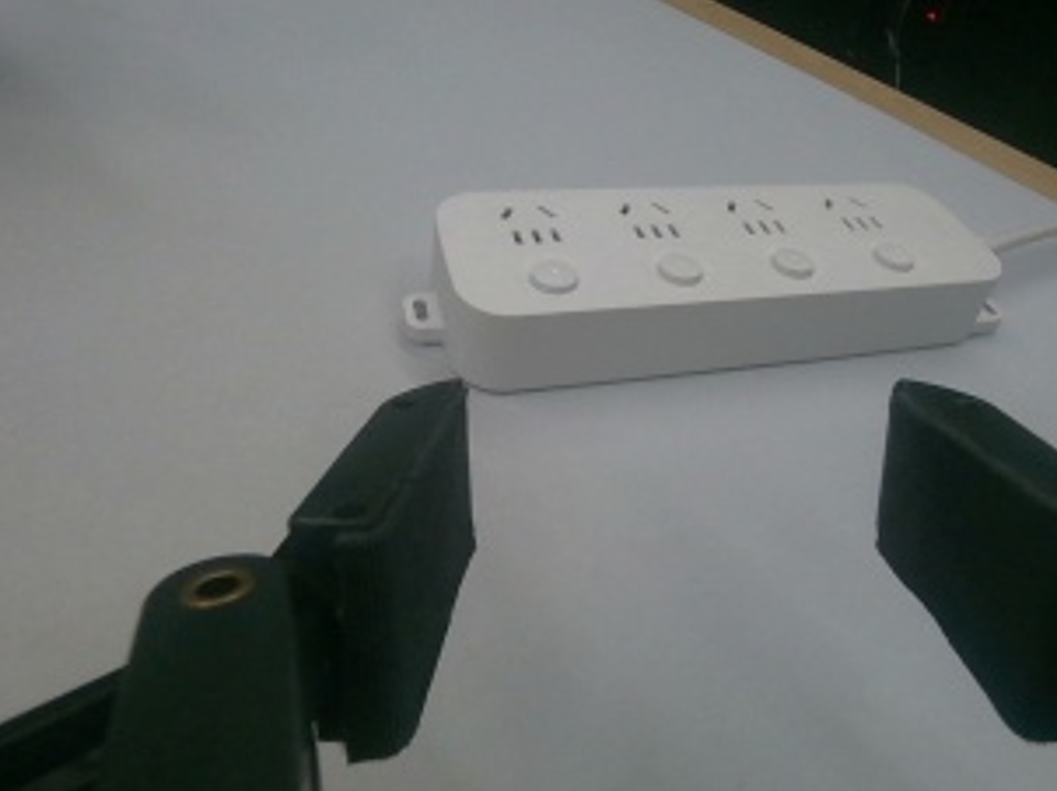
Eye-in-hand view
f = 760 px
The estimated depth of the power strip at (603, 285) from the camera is 231 mm.
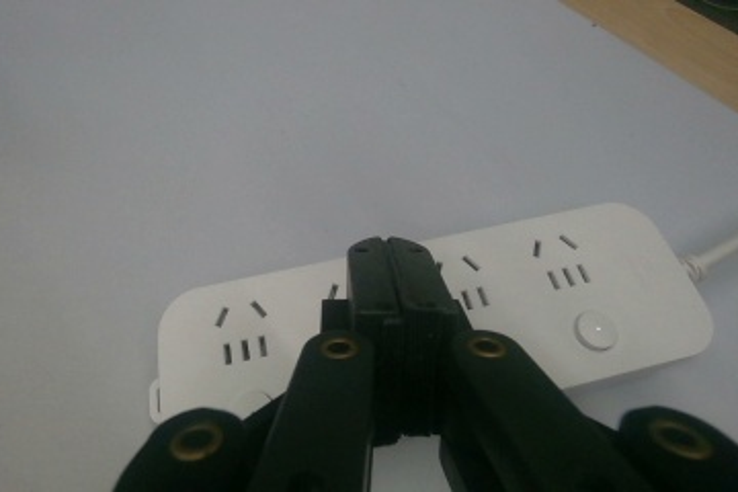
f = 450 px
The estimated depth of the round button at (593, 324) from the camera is 159 mm.
